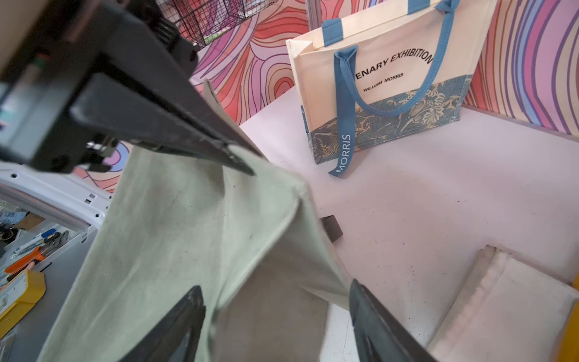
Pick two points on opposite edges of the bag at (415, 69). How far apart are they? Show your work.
Actual size ≈ 35.1 cm
Opposite edges: (302, 108), (481, 48)
Size in the image = sqrt((481 - 302)^2 + (108 - 48)^2) = 189 px
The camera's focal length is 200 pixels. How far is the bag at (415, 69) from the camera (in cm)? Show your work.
Depth = focal length * actual size / size in the image = 200 * 35.1 / 189 = 37.1 cm
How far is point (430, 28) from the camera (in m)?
0.351
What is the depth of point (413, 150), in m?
0.470
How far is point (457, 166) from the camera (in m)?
0.419
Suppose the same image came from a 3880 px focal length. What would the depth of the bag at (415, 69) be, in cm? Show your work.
Depth = focal length * actual size / size in the image = 3880 * 35.1 / 189 = 720.6 cm
